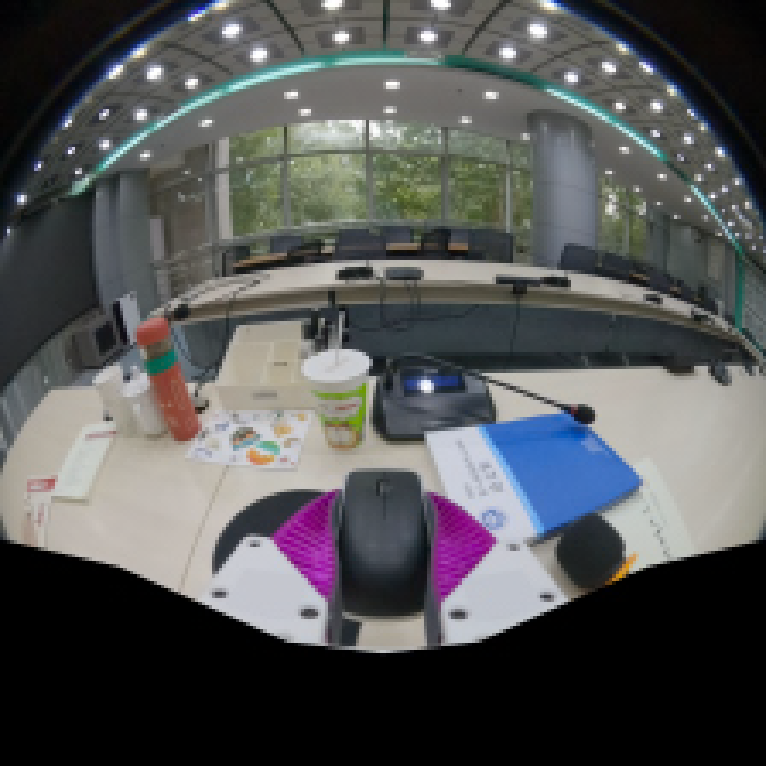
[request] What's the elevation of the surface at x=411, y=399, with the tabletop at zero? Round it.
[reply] About 4 centimeters.
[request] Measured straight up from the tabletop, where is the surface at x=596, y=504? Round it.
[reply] About 3 centimeters.
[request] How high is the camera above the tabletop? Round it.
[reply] About 32 centimeters.
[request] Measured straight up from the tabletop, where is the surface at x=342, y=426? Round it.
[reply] About 6 centimeters.
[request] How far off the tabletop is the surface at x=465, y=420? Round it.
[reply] About 2 centimeters.
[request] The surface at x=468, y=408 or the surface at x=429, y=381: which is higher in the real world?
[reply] The surface at x=429, y=381.
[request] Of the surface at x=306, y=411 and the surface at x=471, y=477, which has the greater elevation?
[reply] The surface at x=471, y=477.
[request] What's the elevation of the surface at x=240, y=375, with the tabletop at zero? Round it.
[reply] About 6 centimeters.
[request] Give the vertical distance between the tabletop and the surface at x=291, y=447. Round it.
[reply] About 0 centimeters.
